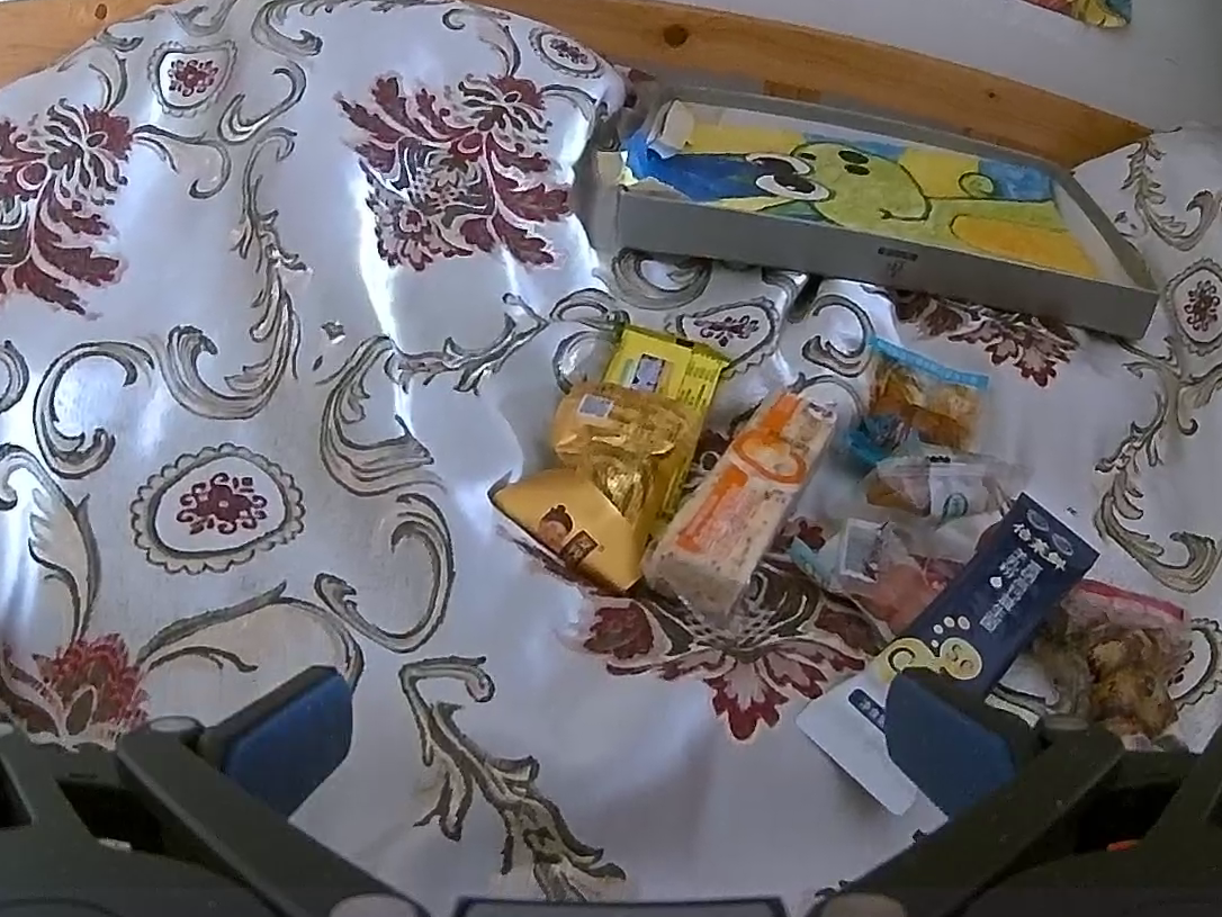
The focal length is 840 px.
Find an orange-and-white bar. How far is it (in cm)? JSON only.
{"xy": [743, 496], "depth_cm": 32.5}
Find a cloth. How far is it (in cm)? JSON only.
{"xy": [163, 367], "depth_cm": 31.5}
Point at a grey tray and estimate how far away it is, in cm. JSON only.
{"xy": [850, 266], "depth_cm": 47.1}
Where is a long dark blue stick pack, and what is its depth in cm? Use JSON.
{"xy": [985, 609], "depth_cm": 27.8}
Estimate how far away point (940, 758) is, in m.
0.11
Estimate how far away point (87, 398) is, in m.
0.27
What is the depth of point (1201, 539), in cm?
35.8
